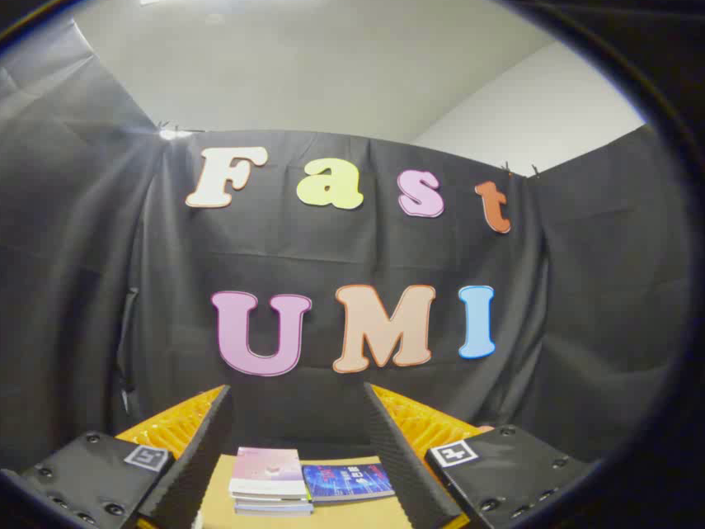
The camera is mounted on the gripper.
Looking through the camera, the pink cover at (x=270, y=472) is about 42.8 cm away.
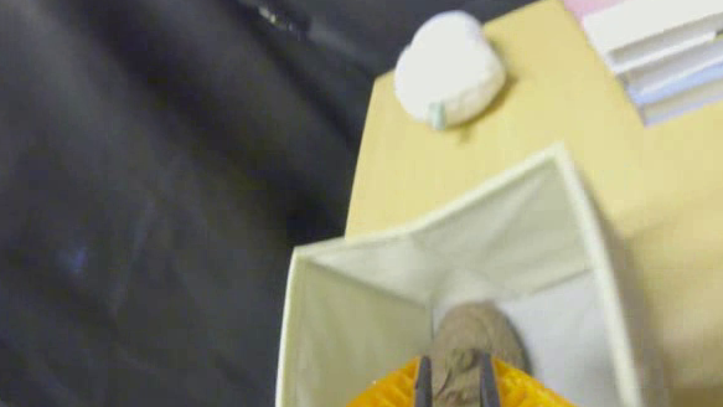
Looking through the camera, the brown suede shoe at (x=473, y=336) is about 30.1 cm away.
